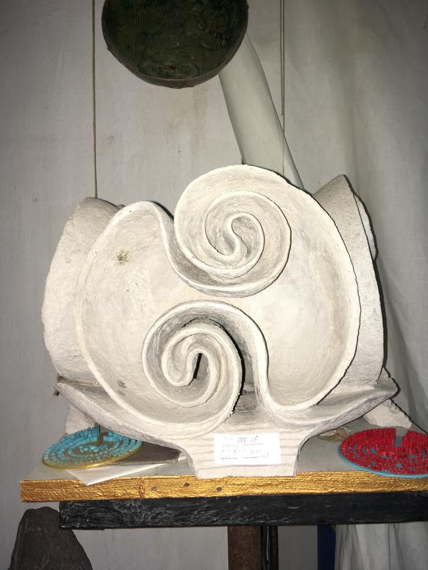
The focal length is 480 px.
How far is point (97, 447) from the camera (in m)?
0.629
